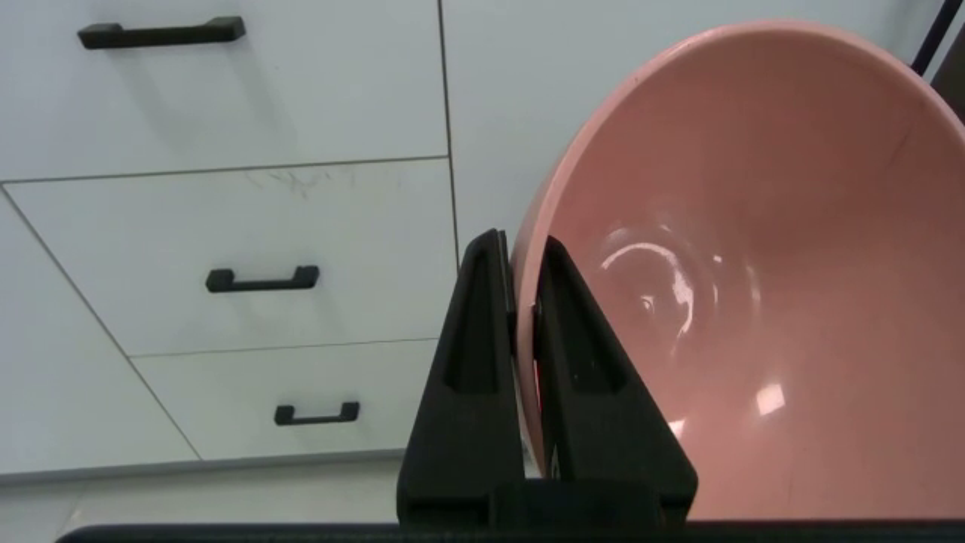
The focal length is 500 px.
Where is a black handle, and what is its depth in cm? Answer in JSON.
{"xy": [106, 35], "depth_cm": 32.9}
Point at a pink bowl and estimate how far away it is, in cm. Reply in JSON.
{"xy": [748, 202], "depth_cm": 16.9}
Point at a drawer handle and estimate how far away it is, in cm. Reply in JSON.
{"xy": [219, 284], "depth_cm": 46.8}
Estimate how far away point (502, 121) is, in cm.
39.9
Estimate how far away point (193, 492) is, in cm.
76.5
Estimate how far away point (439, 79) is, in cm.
37.5
